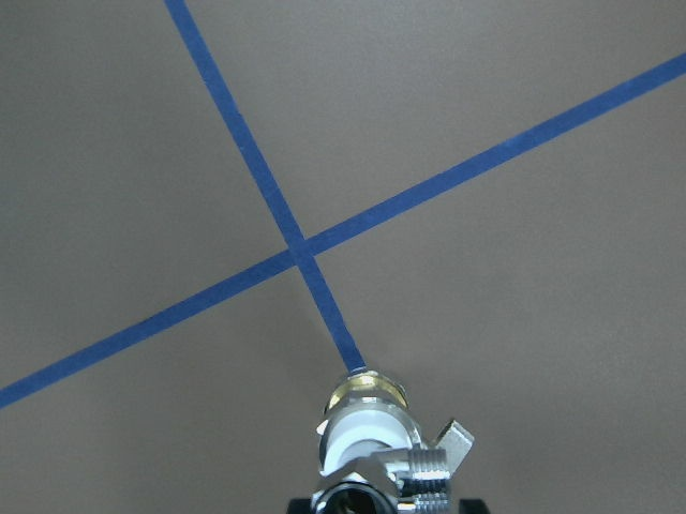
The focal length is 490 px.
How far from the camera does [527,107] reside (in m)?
0.261

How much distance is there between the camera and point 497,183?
26.2 centimetres

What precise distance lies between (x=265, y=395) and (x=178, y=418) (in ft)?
0.165

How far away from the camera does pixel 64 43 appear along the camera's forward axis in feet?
0.907

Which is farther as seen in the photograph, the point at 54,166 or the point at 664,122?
the point at 54,166

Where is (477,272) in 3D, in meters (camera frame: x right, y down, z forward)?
(0.071, 0.009, 0.263)

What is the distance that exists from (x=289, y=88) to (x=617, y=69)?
0.569ft

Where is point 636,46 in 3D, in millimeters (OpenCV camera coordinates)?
(153, -109, 258)

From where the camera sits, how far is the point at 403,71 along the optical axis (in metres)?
0.265

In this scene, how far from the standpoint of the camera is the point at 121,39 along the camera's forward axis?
0.274 m

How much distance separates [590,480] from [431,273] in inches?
5.38

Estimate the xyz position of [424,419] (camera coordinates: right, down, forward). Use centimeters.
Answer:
(4.4, 8.8, 26.4)

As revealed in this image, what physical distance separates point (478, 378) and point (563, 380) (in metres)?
0.044

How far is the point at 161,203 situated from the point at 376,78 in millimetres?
136

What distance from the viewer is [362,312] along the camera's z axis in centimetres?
26.6

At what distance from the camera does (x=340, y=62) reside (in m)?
0.267

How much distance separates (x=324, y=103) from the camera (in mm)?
268

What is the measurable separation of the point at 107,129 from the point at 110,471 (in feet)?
0.627

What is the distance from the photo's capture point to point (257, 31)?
0.885 feet
